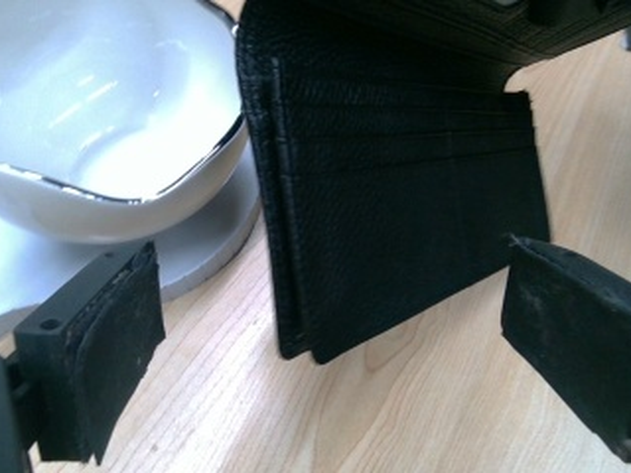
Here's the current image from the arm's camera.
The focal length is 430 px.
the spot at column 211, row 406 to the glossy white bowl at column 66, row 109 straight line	169 millimeters.
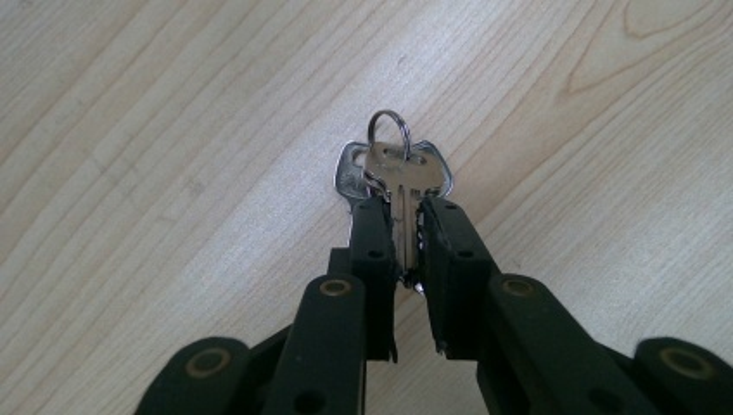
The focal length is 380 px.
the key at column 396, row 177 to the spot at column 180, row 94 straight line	85 millimeters.
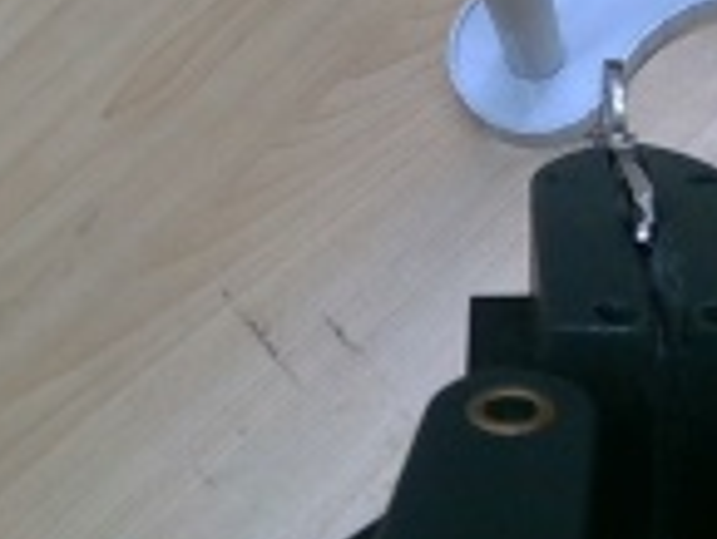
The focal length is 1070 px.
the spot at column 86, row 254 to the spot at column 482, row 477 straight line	328 millimeters.
